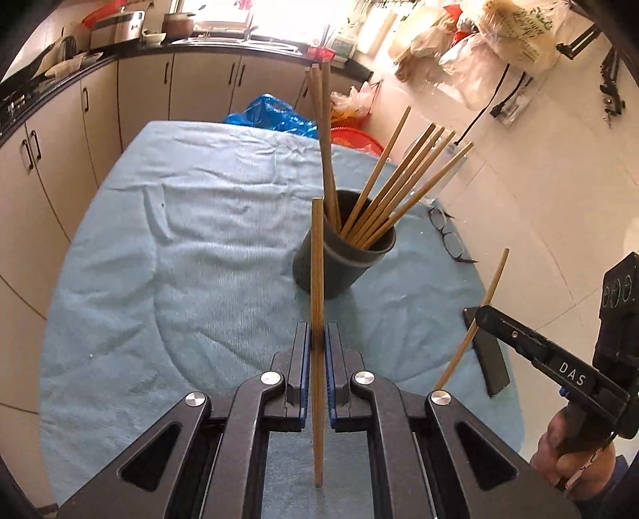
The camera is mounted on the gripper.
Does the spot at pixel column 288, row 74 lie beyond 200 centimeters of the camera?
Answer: no
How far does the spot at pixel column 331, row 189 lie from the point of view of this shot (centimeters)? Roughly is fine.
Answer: 20 centimeters
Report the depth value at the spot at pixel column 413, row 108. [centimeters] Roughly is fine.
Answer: 78 centimeters
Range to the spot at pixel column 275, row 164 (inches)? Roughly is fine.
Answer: 16 inches
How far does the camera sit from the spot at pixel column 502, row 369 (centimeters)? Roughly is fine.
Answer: 31 centimeters
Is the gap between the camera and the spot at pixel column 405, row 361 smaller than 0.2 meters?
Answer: no
